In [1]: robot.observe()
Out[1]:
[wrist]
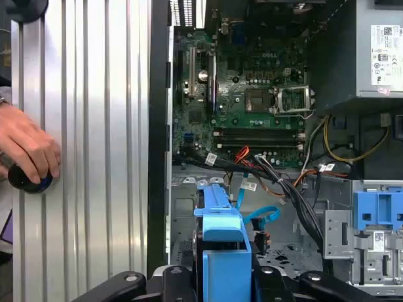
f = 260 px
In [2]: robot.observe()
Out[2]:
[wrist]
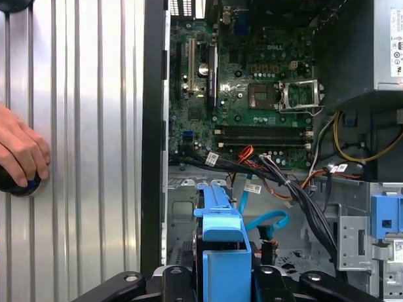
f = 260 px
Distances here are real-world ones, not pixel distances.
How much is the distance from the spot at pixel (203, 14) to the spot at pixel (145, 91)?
9.1 inches

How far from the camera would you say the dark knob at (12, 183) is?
15.3 inches

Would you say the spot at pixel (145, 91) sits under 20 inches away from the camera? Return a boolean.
true

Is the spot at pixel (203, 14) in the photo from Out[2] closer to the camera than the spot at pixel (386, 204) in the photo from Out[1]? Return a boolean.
false

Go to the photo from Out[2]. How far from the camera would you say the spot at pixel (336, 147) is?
16.2 inches

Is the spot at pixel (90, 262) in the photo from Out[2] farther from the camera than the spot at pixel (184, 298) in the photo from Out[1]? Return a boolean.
true

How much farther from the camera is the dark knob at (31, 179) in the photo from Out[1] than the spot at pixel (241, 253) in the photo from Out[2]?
11.8 inches

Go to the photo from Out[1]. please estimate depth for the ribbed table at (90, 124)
18.8 inches

